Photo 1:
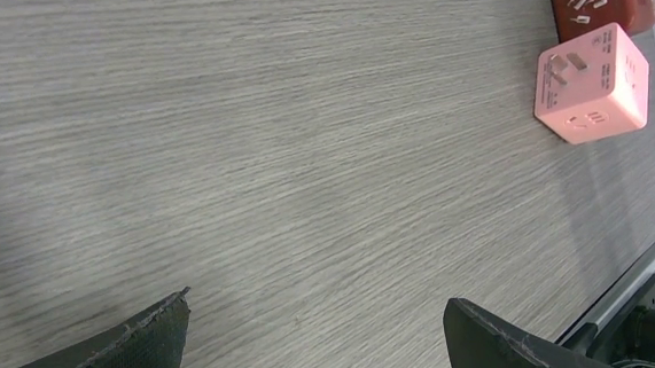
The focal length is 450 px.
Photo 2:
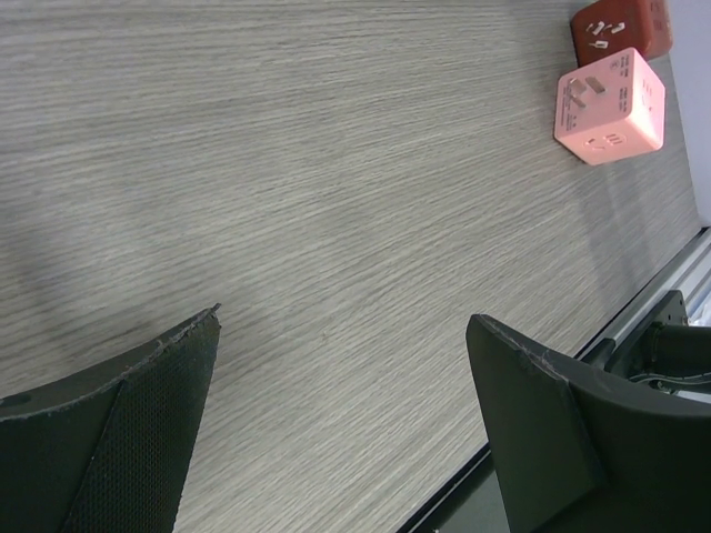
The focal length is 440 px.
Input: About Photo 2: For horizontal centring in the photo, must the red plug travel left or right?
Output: left
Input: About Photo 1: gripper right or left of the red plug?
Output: left
